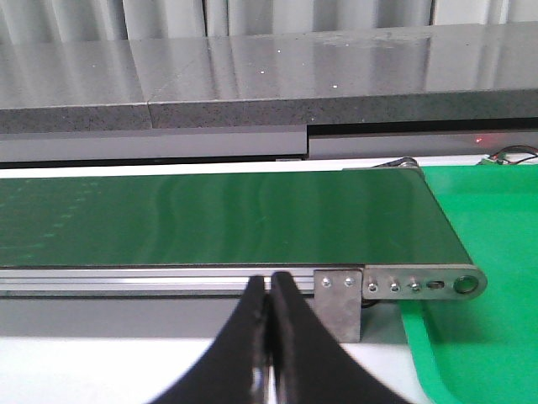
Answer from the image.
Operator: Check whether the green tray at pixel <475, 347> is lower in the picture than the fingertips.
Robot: yes
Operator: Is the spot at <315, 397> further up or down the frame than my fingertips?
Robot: down
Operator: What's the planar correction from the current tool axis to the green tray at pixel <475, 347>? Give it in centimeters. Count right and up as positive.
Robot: [14.8, -14.1]
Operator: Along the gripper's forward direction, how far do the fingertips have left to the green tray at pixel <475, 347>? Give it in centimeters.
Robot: 14.8
